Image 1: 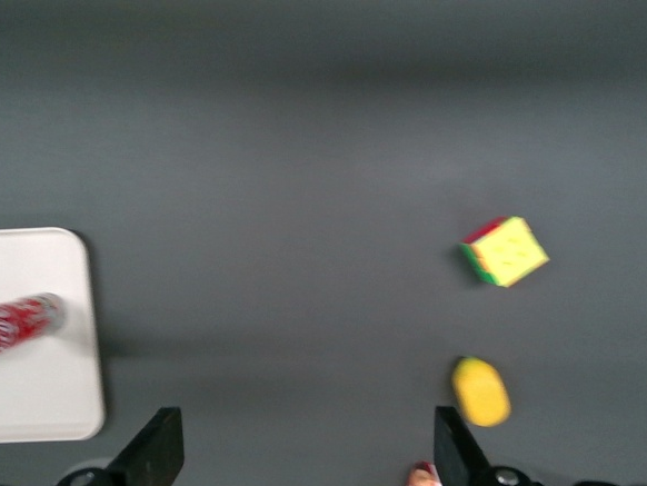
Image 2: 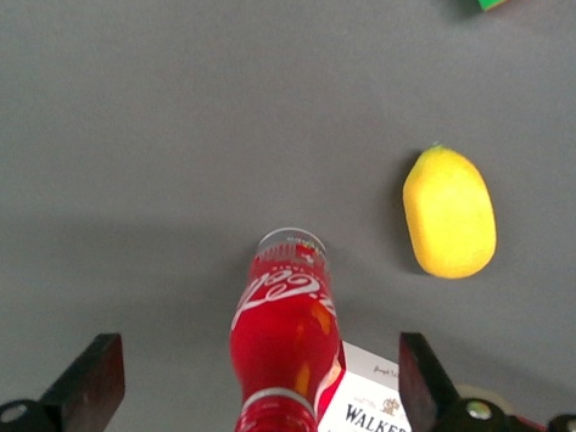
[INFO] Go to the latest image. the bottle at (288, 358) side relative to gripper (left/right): Right
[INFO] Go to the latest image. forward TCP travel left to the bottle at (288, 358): 2.7 centimetres
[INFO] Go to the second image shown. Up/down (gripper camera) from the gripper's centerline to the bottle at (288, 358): Down
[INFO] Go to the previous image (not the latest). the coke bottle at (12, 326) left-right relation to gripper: Left
